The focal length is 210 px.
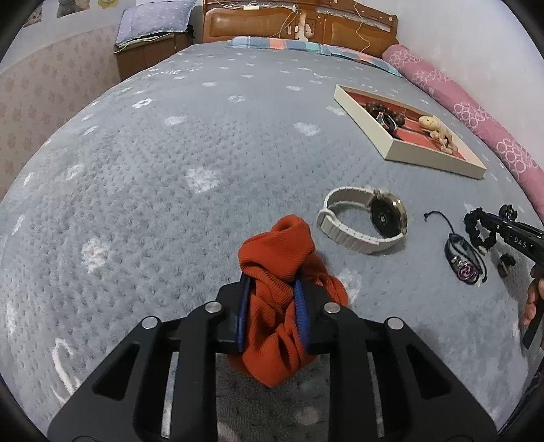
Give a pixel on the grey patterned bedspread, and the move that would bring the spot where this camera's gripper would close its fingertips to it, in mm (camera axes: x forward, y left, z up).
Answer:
[169, 153], offset (86, 119, 109)

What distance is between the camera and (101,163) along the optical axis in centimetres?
19.9

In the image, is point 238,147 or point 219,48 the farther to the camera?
point 219,48

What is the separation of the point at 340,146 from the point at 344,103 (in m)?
0.162

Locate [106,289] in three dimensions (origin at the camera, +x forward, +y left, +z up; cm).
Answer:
(11.1, 12.0, -5.3)

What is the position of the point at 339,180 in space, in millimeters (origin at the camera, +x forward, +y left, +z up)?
(219, -74, 39)

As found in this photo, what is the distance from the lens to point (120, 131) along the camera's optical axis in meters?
0.251

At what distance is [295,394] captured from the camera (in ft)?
0.294

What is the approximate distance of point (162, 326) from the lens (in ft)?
0.209

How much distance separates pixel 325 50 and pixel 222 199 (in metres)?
1.501

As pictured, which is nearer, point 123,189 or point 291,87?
point 123,189

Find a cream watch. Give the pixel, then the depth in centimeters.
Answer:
(367, 217), 19.0 centimeters

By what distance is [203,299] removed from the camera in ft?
0.408

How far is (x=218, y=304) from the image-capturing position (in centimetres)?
7.8

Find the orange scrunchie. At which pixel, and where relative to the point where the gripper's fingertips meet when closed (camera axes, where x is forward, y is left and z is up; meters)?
[279, 248], offset (-0.028, -0.004, 0.019)

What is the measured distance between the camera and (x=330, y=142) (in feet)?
0.887

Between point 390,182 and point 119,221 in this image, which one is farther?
point 390,182

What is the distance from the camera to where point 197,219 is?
164mm

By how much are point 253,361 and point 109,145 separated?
0.319 m

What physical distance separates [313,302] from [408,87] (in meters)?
1.320
